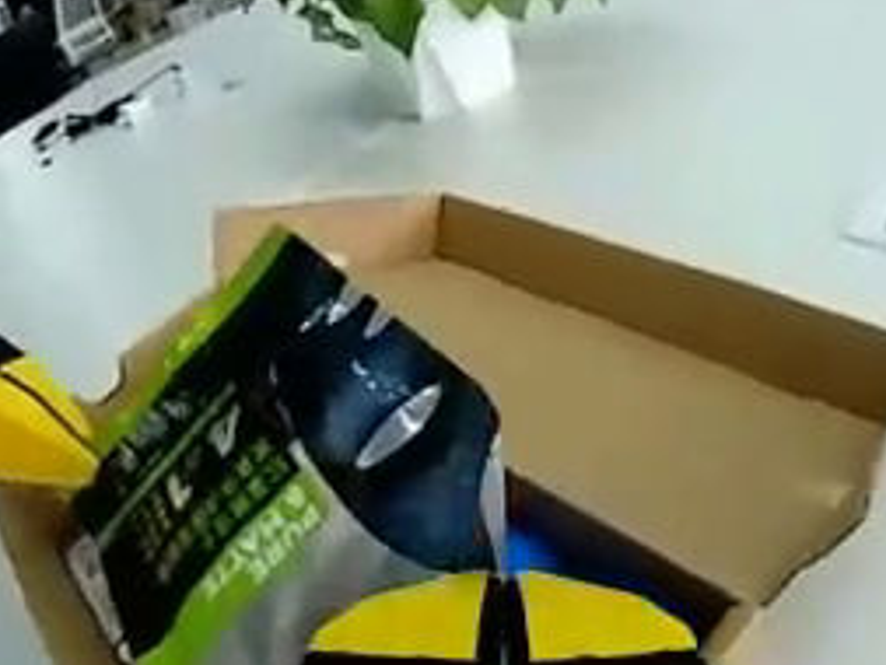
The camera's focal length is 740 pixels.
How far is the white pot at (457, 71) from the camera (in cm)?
73.5
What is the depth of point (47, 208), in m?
0.829
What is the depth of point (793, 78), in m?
0.610
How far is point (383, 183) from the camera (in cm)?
61.5
